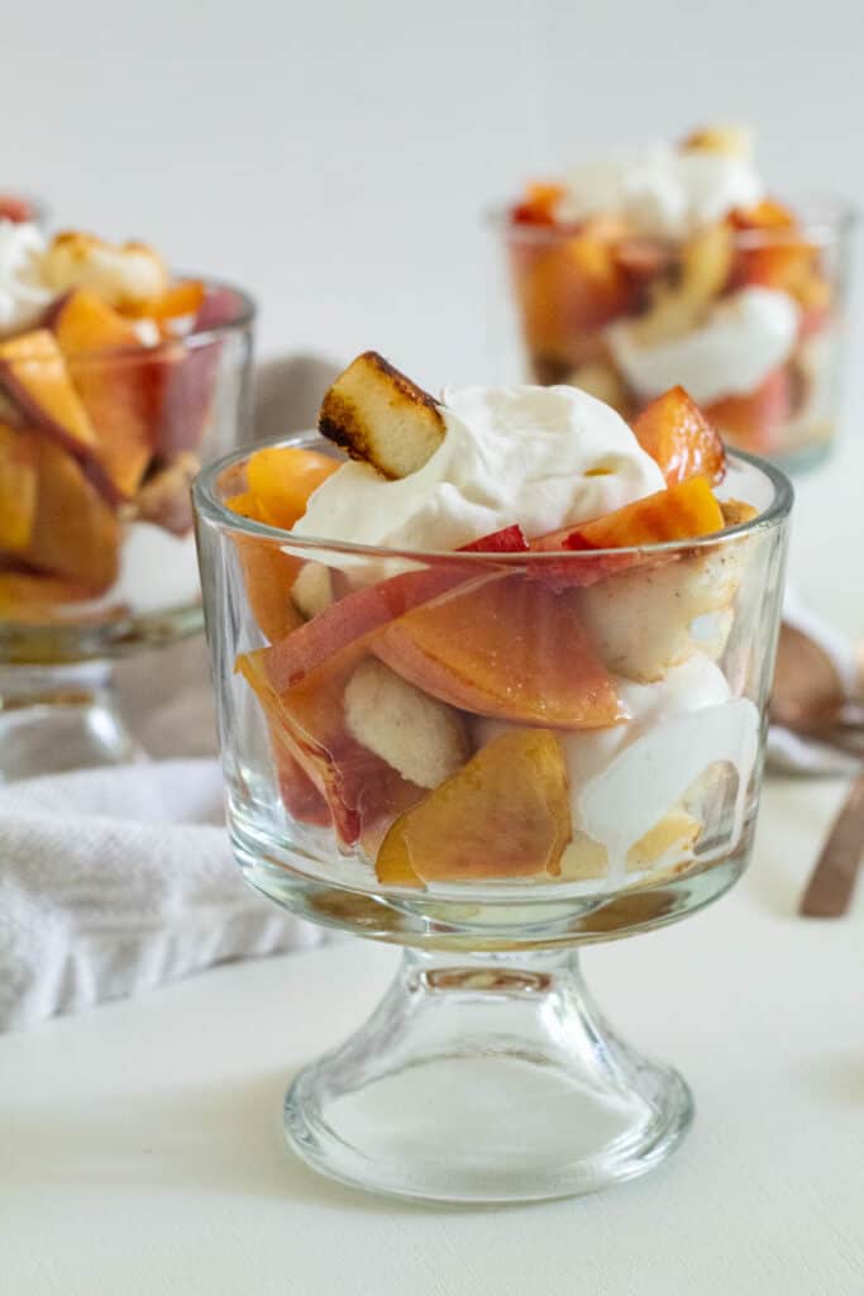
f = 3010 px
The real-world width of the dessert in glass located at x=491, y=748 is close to 8 centimeters.
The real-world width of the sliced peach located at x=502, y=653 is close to 2 centimeters.
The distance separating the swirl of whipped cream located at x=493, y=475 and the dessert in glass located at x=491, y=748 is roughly 4 centimeters.
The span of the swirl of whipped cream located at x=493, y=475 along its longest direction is 5 centimeters.
